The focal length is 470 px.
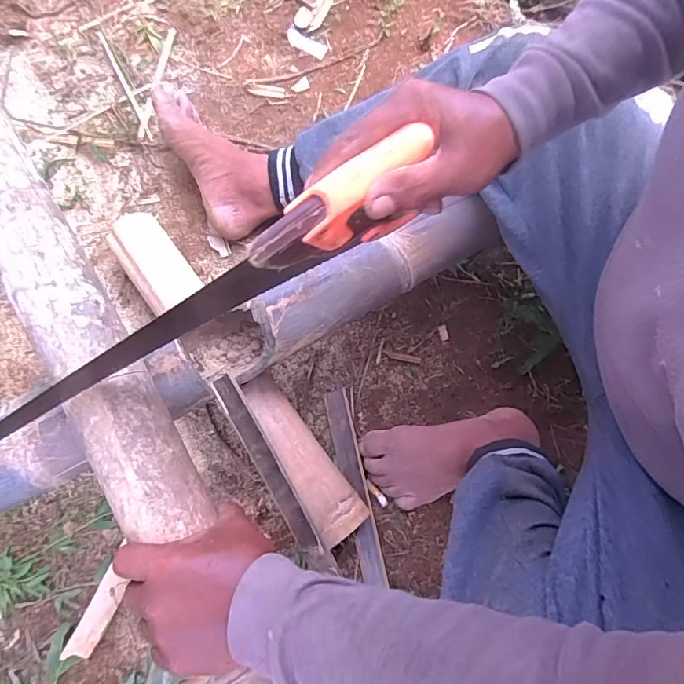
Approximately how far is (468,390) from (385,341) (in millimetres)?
127

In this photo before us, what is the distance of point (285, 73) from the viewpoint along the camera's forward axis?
733 millimetres

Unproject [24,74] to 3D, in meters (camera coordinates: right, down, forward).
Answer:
(-0.503, -0.423, 0.754)

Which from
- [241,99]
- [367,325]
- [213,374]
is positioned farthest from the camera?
[241,99]

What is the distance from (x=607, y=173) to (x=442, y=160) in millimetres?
233

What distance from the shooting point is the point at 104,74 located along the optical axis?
744 mm

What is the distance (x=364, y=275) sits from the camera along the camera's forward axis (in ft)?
1.676

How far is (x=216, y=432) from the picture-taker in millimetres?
621

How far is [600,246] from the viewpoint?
0.416m

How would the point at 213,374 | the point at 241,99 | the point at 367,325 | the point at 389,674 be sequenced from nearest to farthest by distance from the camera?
the point at 389,674
the point at 213,374
the point at 367,325
the point at 241,99

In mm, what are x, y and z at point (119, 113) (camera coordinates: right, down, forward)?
(-340, -350, 724)

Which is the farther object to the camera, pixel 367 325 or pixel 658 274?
pixel 367 325

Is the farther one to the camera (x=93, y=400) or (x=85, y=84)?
(x=85, y=84)

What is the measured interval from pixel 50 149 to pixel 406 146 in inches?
26.32

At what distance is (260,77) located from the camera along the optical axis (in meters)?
0.731

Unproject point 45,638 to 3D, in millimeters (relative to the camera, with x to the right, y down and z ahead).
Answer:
(-353, 354, 570)

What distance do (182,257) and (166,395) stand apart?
0.255 meters

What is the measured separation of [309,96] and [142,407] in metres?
0.550

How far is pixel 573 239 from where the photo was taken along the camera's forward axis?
42.7 cm

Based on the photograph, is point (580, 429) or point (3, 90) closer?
point (580, 429)

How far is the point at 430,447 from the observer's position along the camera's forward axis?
0.538 meters

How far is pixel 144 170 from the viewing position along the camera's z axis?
2.339 feet

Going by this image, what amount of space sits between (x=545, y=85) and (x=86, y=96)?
0.723 metres
